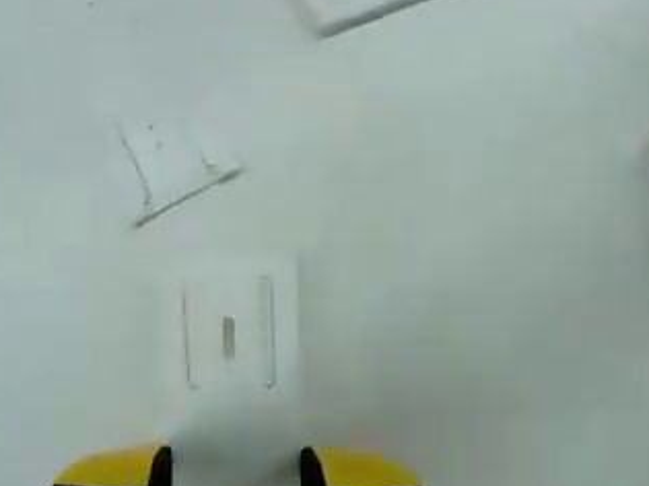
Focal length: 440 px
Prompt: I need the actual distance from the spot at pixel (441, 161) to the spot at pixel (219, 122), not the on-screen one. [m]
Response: 0.082

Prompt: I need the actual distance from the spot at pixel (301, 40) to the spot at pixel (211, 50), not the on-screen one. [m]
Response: 0.034

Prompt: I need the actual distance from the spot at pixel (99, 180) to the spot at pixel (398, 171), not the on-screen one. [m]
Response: 0.106

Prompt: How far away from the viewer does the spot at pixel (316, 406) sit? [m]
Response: 0.146

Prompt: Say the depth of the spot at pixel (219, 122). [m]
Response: 0.146

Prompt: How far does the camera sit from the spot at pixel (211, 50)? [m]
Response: 0.147

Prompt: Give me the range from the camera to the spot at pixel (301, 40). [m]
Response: 0.153

